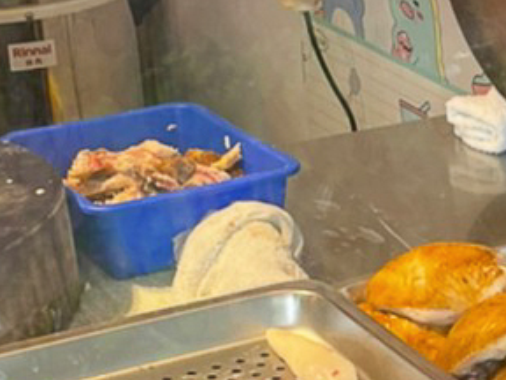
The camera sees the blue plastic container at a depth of 2.04 metres.
